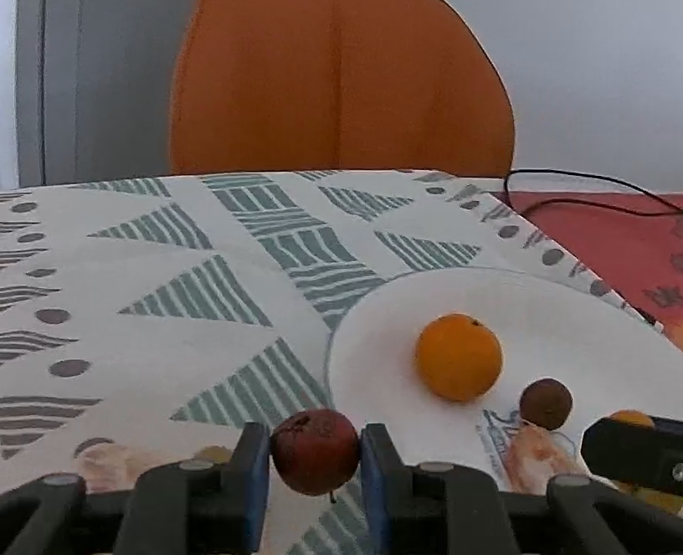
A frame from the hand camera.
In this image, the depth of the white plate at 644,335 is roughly three hundred twenty-two millimetres.
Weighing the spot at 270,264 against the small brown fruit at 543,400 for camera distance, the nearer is the small brown fruit at 543,400.
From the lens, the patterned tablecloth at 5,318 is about two hundred ninety millimetres away.
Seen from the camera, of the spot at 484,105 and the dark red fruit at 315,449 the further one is the spot at 484,105.
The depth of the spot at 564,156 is one thousand eighty-three millimetres.
